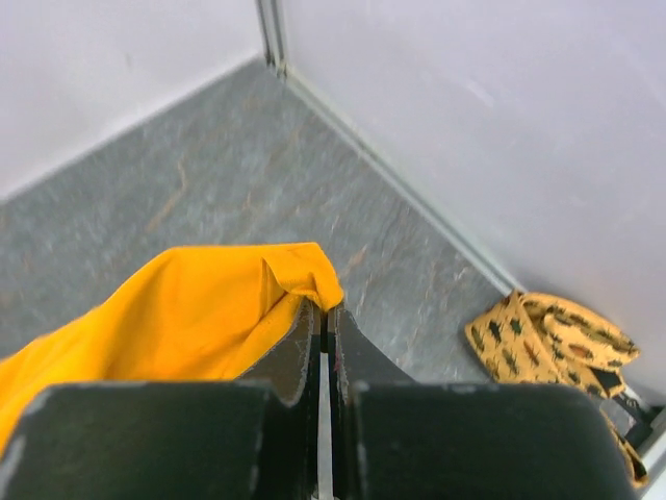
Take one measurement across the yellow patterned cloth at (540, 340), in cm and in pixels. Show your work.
Real size ≈ 18.1 cm
Edge pixels: (465, 329), (637, 355)
Size in pixels = √((637 − 465)² + (355 − 329)²) = 174 px
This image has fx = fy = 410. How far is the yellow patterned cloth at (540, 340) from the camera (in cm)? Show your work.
Depth = focal length × real size ÷ size in pixels = 410 × 18.1 ÷ 174 = 42.6 cm
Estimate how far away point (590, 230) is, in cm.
38.6
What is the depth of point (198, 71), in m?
0.619
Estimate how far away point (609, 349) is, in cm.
42.8
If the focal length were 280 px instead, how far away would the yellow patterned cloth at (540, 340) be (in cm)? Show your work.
Depth = focal length × real size ÷ size in pixels = 280 × 18.1 ÷ 174 = 29.1 cm
